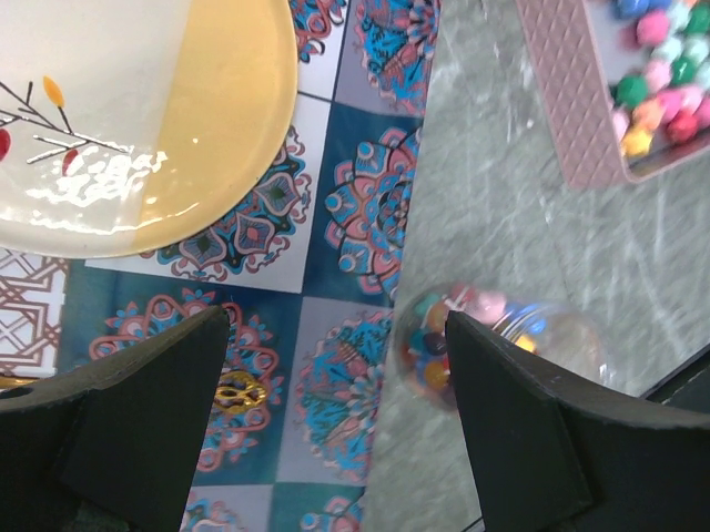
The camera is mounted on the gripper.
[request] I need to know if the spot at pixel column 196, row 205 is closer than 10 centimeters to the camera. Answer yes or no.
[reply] No
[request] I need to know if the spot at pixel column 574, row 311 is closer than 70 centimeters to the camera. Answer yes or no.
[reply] Yes
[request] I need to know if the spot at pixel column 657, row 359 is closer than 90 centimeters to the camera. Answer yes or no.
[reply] Yes
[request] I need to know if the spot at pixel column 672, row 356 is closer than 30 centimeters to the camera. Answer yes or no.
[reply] No
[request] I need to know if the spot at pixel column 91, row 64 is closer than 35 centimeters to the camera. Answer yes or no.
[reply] Yes
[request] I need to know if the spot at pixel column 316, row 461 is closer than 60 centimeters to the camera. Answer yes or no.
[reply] Yes
